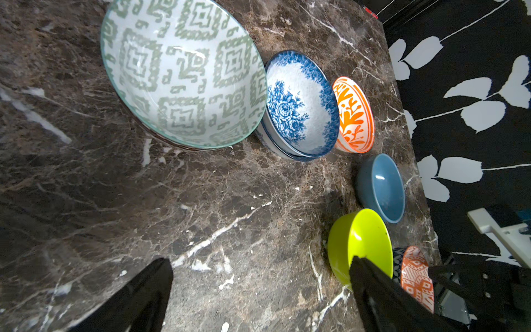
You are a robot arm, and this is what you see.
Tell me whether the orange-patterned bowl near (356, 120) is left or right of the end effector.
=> right
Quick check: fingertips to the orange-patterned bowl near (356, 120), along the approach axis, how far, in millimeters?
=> ~240 millimeters
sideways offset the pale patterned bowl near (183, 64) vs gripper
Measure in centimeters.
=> 7.2 centimeters left
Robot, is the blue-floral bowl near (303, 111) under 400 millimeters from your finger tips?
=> yes
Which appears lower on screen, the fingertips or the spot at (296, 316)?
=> the spot at (296, 316)
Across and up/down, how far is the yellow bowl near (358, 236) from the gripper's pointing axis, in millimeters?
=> 158 millimeters right, 150 millimeters down
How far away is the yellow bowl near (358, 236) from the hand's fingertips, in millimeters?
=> ~266 millimeters
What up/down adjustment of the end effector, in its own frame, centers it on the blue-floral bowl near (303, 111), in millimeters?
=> 29 millimeters up
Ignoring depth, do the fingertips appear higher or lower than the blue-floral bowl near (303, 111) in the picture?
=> lower
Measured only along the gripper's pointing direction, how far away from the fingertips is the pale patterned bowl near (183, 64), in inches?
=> ~5.2 inches
